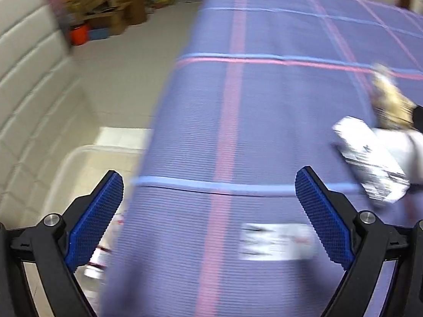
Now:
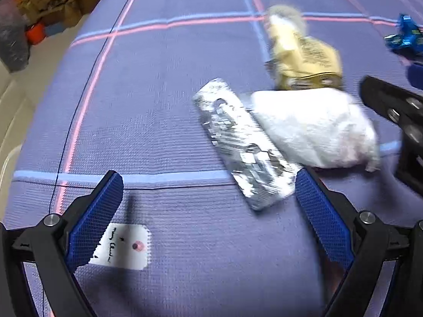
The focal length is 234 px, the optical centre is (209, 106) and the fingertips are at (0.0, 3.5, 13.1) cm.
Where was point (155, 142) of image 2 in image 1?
[300, 160]
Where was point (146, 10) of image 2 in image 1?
[258, 43]
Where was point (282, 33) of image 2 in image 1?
[388, 89]
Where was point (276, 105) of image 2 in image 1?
[389, 138]
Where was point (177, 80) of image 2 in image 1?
[305, 111]
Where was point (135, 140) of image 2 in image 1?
[280, 157]
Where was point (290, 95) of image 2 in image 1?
[394, 133]
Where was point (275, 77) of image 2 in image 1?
[381, 119]
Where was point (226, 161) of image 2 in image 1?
[360, 176]
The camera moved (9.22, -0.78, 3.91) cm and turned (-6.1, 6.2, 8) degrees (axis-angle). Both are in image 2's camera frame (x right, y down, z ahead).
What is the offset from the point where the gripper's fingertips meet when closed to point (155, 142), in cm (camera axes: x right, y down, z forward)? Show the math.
Match in image 1: (300, 160)
Lens distortion: too large to triangulate
Depth by eye ≈ 14.4 cm
Right of the camera = (x − centre x) × depth ÷ focal length = (155 − 209) × 14.4 ÷ 234 = -3.3 cm
Down from the camera = (y − centre y) × depth ÷ focal length = (142 − 106) × 14.4 ÷ 234 = 2.2 cm
Offset = (right, down, depth) − fingertips = (-3.3, 2.2, 14.4) − (0.0, 3.5, 13.1) = (-3.3, -1.3, 1.3) cm
Between the fingers? no
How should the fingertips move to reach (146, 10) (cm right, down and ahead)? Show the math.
Match in image 1: (258, 43)
Lens distortion: too large to triangulate
Depth by eye ≈ 25.9 cm
Right of the camera ≈ -7.6 cm
Down from the camera ≈ -11.6 cm
Offset = (right, down, depth) − fingertips = (-7.6, -11.6, 25.9) − (0.0, 3.5, 13.1) = (-7.6, -15.1, 12.8) cm
Between the fingers? no
